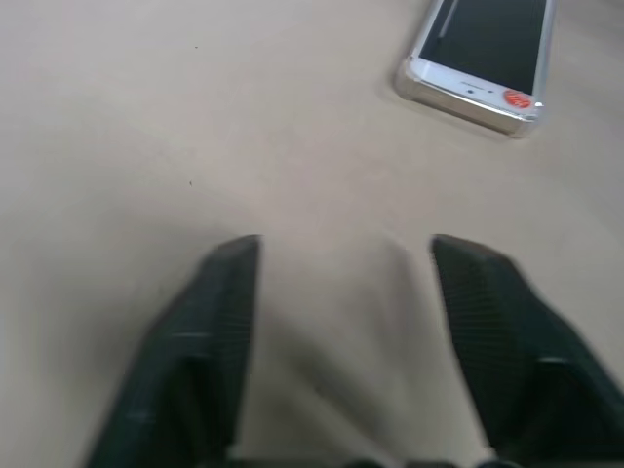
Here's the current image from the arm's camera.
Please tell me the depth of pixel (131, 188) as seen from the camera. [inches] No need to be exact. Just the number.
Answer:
5
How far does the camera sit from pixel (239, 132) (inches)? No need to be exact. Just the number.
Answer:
5
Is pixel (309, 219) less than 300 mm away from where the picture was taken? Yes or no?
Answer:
Yes
